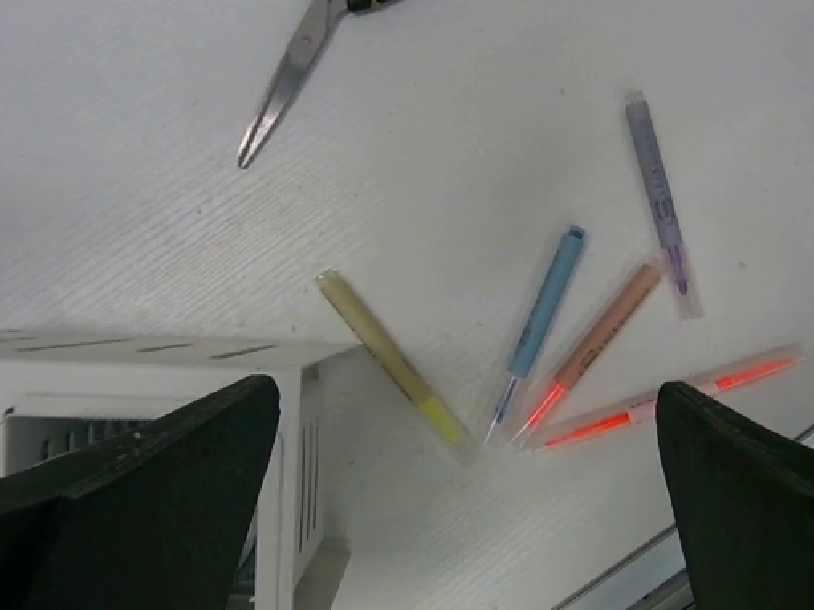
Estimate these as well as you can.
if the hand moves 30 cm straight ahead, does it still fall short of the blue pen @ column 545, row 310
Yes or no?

No.

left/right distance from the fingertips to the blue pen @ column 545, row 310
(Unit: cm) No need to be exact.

3 right

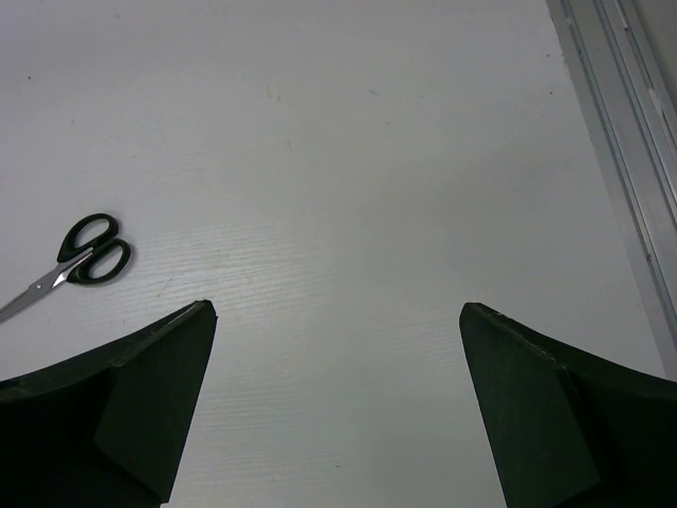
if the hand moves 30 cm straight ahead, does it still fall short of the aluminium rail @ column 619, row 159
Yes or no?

No.

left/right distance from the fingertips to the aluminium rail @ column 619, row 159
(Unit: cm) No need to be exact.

24 right

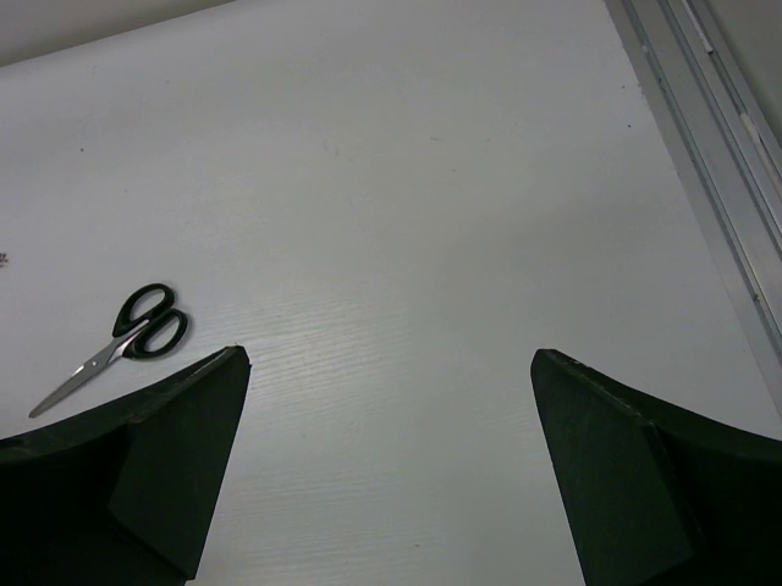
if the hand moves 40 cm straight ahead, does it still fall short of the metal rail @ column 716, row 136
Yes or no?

No.

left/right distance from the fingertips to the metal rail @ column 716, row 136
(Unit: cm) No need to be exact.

26 right

